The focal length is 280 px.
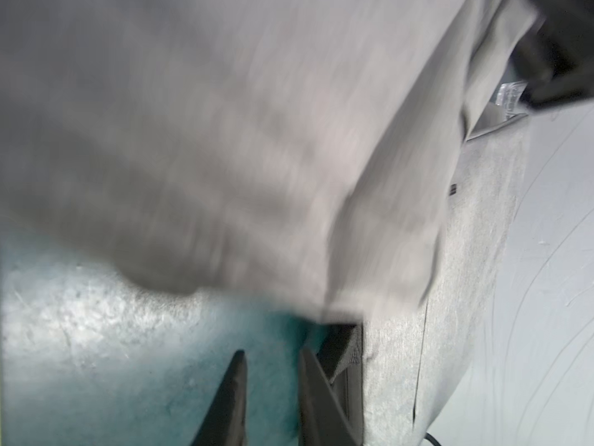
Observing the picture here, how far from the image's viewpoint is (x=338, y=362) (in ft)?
0.763

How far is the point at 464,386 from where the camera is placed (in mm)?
697

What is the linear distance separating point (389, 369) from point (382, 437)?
8.4cm

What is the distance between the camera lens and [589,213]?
558 mm

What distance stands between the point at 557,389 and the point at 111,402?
777 mm

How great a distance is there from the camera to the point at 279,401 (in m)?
0.258

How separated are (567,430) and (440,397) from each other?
0.419 meters

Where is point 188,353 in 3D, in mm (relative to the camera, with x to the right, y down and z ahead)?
(-70, 78, 177)

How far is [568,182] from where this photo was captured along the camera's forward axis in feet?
1.881

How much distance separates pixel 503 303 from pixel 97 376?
74.7 cm

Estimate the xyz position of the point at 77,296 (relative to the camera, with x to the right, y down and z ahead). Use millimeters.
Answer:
(-104, 32, 125)

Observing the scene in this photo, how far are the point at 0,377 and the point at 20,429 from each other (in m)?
0.030

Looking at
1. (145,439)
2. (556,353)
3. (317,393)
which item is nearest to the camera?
(317,393)

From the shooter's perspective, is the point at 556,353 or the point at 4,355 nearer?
the point at 4,355

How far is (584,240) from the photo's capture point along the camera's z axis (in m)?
0.563

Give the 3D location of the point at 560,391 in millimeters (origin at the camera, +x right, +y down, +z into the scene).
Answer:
(503, 301, 593)

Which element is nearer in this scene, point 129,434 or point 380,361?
point 129,434

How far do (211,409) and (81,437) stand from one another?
5.32 inches

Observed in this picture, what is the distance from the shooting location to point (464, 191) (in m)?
0.261

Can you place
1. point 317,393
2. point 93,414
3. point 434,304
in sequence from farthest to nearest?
point 434,304, point 93,414, point 317,393

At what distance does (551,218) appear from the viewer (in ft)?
1.941

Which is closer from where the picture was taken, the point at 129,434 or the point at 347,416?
the point at 129,434

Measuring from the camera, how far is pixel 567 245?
0.579 m
